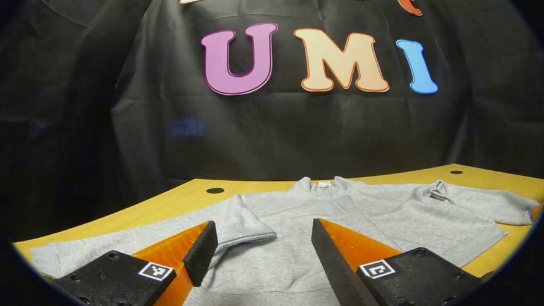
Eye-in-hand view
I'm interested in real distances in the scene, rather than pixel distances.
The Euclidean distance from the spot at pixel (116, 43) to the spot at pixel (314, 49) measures 83 cm.
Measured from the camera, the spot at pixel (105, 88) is 55 cm away.
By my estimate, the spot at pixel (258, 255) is 22 cm from the camera.
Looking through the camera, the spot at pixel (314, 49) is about 58 cm away.
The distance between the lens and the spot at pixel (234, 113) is 66 cm.
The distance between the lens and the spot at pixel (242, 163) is 69 cm.
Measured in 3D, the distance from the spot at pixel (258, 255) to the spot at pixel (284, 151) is 47 cm.
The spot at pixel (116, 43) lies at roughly 52 cm from the camera.
